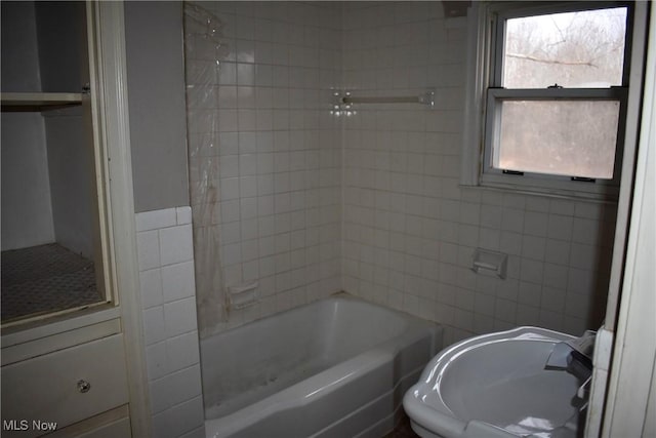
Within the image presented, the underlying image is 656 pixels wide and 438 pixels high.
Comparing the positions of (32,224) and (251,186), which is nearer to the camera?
(32,224)

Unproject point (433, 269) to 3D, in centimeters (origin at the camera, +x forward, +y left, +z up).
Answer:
(274, -57, -27)

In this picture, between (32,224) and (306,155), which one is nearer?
(32,224)

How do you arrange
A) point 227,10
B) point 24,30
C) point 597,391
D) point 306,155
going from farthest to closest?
1. point 306,155
2. point 227,10
3. point 24,30
4. point 597,391

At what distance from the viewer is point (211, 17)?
2.35 metres

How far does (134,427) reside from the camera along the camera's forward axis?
4.97 feet

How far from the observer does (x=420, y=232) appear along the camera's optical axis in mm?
2766

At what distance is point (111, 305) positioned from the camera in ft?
4.68

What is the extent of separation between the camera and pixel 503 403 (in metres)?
1.36

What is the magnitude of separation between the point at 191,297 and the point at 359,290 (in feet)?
5.53

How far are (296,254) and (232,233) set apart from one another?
482 millimetres

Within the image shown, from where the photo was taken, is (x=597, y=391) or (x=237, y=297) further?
(x=237, y=297)

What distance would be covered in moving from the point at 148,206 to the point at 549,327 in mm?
1860

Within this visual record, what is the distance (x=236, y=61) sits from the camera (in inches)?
97.7

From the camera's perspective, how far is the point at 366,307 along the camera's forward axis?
3025 millimetres

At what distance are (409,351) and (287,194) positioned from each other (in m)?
1.06

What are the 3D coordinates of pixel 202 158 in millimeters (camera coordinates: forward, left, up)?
(2414, 599, 289)

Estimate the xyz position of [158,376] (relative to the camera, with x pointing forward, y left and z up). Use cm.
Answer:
(156, 52, -49)

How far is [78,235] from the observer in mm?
1816

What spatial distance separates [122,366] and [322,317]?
1.70 m

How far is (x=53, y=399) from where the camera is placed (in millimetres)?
1336

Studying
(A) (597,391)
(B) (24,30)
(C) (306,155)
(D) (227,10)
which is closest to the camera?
(A) (597,391)

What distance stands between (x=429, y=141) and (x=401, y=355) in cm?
111
